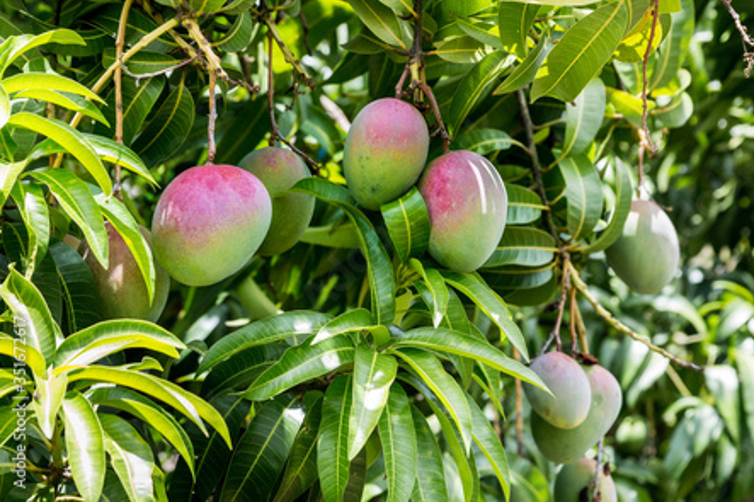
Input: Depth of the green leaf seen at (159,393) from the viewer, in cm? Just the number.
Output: 98.6
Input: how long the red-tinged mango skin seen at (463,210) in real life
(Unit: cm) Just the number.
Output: 11.1
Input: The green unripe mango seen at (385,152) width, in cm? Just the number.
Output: 7.6
